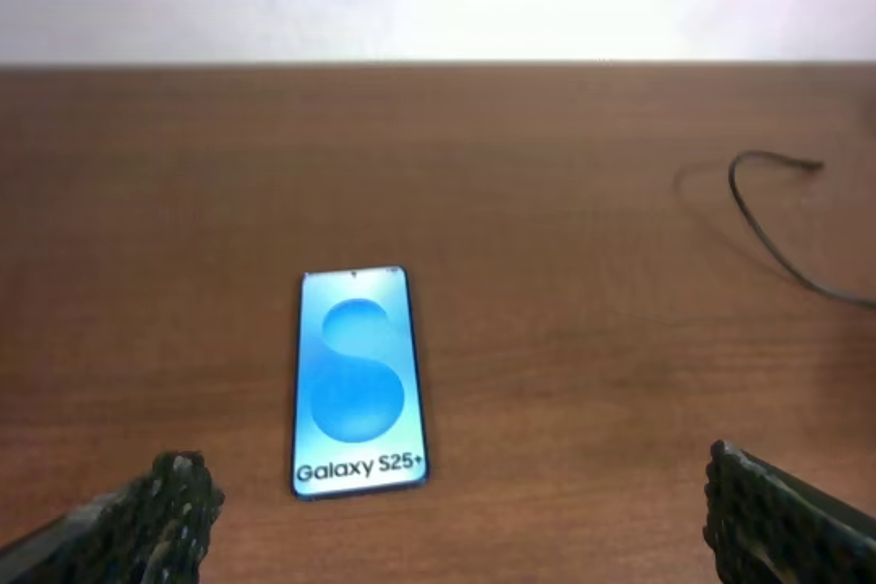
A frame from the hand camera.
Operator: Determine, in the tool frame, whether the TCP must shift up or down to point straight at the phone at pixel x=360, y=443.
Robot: Move the gripper down.
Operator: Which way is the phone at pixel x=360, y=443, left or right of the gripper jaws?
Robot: That's left.
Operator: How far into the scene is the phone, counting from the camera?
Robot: I'd say 0.295 metres.
